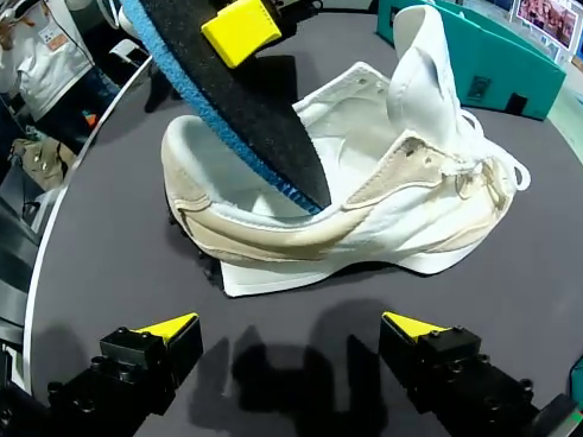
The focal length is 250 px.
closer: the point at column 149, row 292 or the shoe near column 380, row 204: shoe near column 380, row 204
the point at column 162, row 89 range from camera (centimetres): 39
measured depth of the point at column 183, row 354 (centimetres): 9
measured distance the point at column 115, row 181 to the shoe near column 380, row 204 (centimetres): 31
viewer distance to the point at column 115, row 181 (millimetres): 266
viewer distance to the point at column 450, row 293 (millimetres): 164
